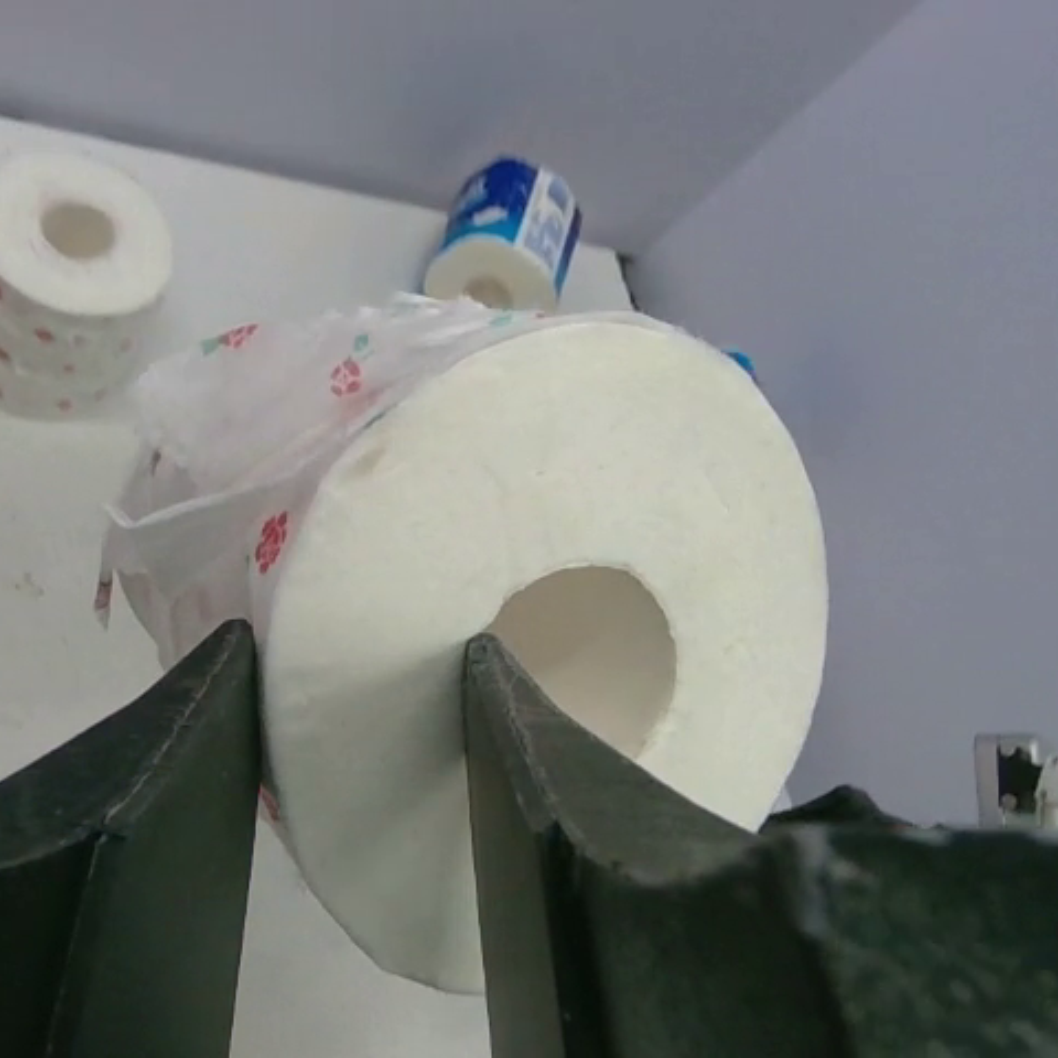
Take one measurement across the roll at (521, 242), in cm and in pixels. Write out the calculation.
Actual span ≈ 10.0 cm
Endpoints: (450, 219), (569, 259)
Apparent span = √((569 - 450)² + (259 - 219)²) = 126 px
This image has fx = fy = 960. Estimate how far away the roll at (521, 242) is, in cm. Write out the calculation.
Depth = focal length × actual span / apparent span = 960 × 10.0 / 126 = 76.2 cm
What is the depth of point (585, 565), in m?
0.156
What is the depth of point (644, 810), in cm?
7.9
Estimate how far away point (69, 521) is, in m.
0.576
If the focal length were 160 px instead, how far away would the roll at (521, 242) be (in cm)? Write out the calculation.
Depth = focal length × actual span / apparent span = 160 × 10.0 / 126 = 12.7 cm
